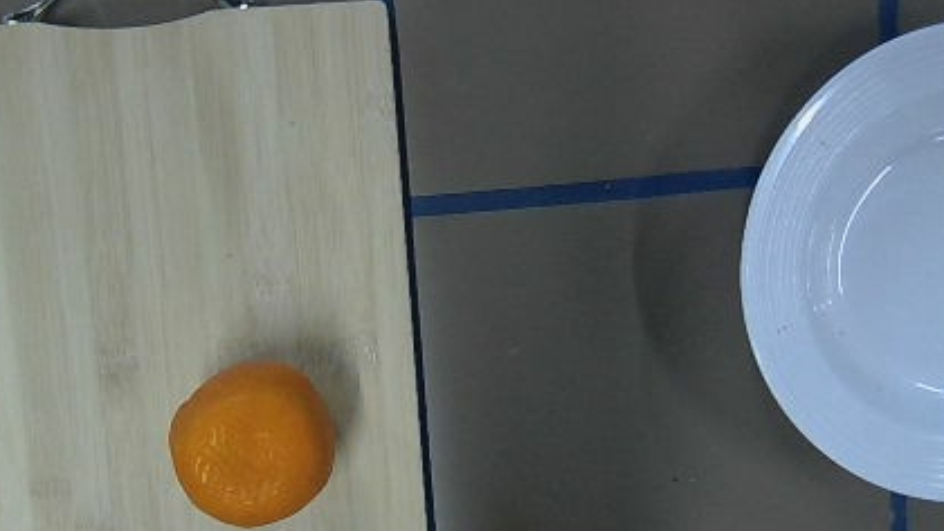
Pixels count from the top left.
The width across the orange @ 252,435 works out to 6.9 centimeters.
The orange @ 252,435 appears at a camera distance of 43.9 centimeters.
